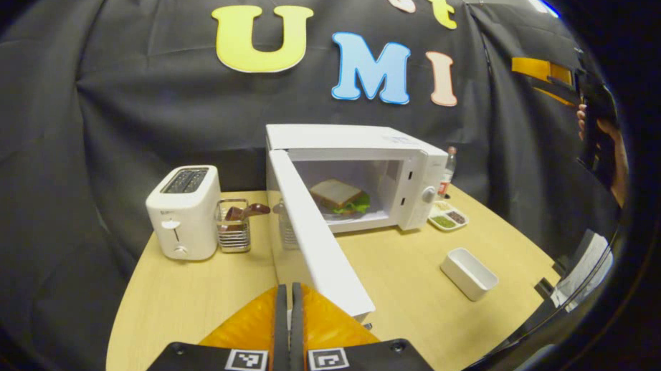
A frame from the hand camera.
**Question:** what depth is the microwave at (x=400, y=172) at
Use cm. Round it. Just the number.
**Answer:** 59

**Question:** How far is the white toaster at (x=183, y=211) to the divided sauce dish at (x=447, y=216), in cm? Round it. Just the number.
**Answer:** 80

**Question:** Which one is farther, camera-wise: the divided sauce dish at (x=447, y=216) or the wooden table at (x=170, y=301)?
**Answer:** divided sauce dish

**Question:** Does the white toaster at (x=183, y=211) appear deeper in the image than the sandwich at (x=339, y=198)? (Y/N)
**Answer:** N

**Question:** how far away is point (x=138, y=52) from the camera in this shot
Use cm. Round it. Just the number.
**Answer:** 43

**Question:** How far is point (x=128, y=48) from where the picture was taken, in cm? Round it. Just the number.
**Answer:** 40

